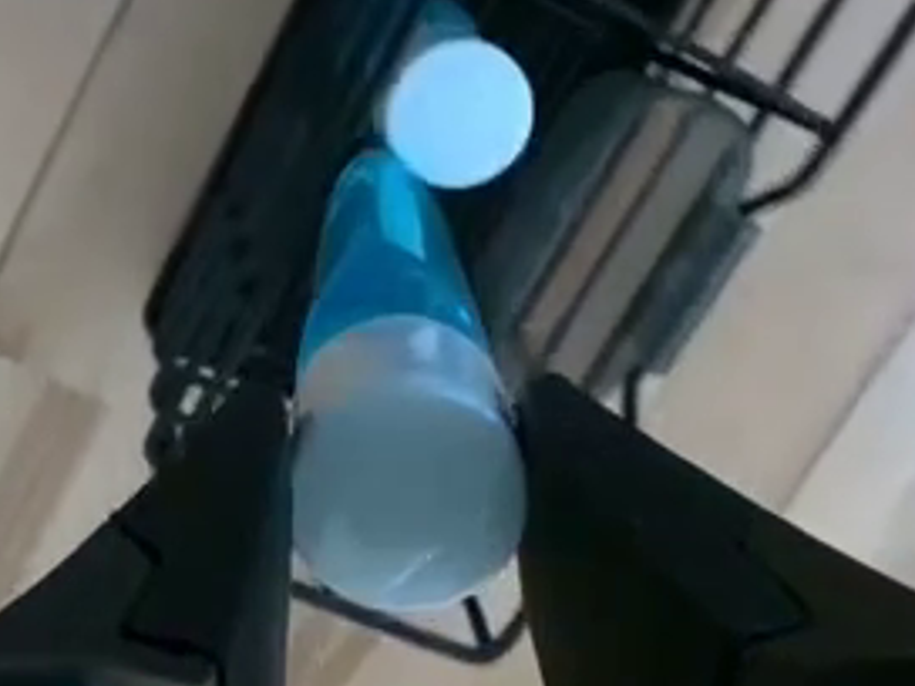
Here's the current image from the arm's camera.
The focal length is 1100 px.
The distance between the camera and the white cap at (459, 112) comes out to 17.4 centimetres.
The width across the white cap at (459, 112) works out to 2.3 centimetres.
